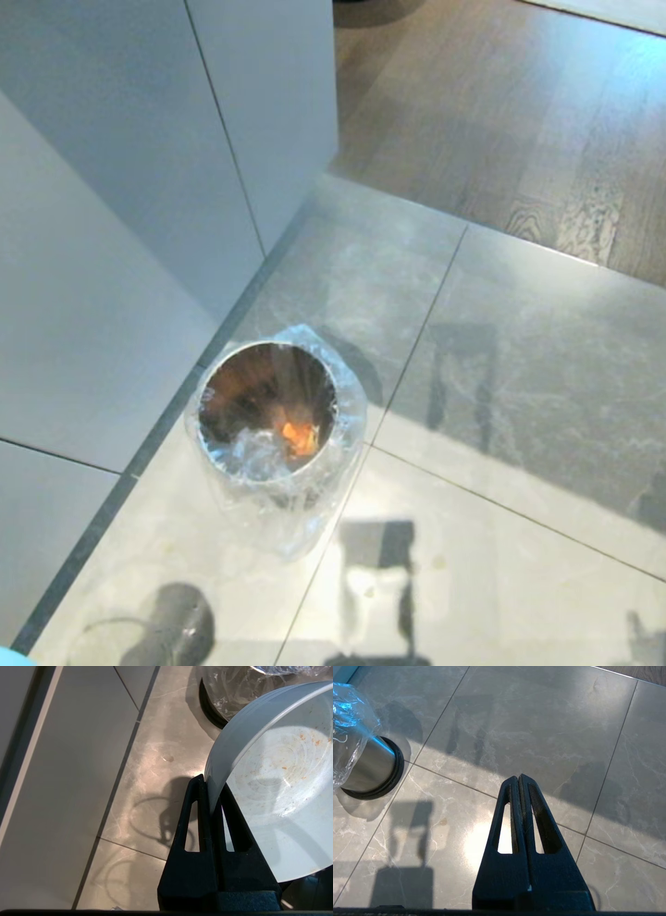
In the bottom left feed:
Give the depth of the spot at (x=6, y=827) relative to the camera.
A) 43.1 cm B) 75.4 cm C) 24.6 cm
C) 24.6 cm
Given the spot at (x=141, y=808) and the spot at (x=38, y=753), return the one closer to the camera.
A) the spot at (x=141, y=808) B) the spot at (x=38, y=753)
B) the spot at (x=38, y=753)
I'm trying to figure out if the spot at (x=157, y=721) or the spot at (x=16, y=810) is closer to the camera. Which?
A) the spot at (x=16, y=810) B) the spot at (x=157, y=721)
A) the spot at (x=16, y=810)
What's the depth to the spot at (x=30, y=866)?
A) 31.6 cm B) 15.0 cm
A) 31.6 cm
The spot at (x=45, y=834) is how far from the camera?
A) 15.5 cm B) 68.5 cm C) 7.4 cm D) 32.6 cm
D) 32.6 cm
Could you work out the distance between the spot at (x=6, y=827) and the spot at (x=157, y=721)?
A) 18.4 cm B) 48.3 cm C) 29.8 cm
B) 48.3 cm
